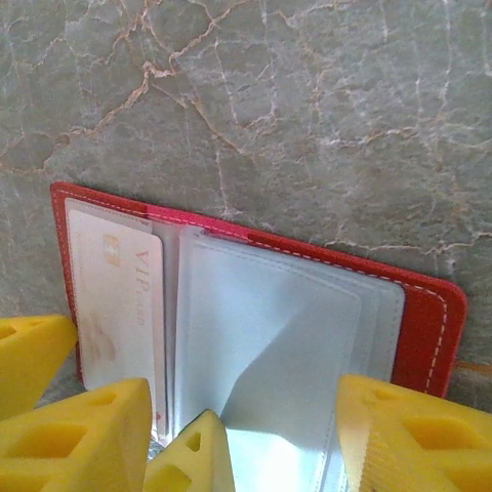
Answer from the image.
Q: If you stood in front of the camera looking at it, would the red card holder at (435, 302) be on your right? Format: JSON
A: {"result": "no"}
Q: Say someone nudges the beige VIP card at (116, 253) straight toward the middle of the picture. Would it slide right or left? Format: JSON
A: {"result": "right"}
